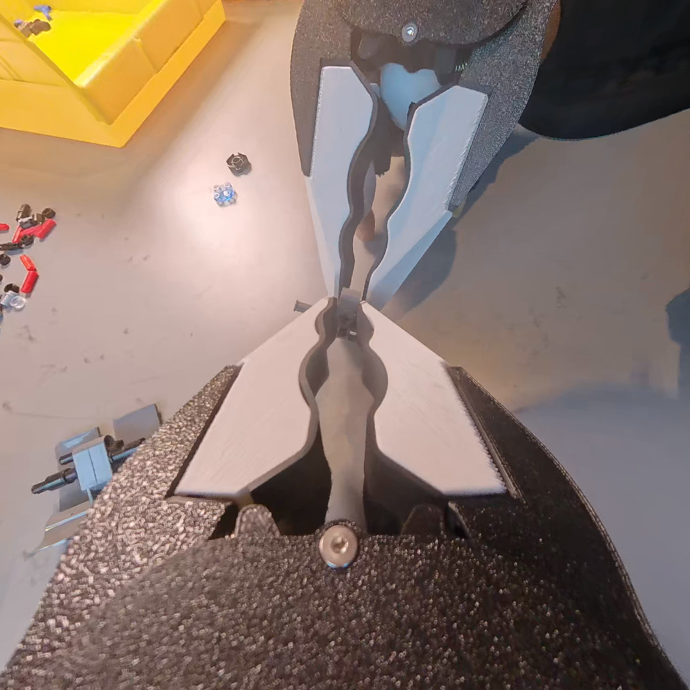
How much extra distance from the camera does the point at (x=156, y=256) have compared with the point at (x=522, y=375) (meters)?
0.062 metres

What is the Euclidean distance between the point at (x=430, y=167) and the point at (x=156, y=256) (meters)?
0.186 metres

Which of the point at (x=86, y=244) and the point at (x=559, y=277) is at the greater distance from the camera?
the point at (x=86, y=244)

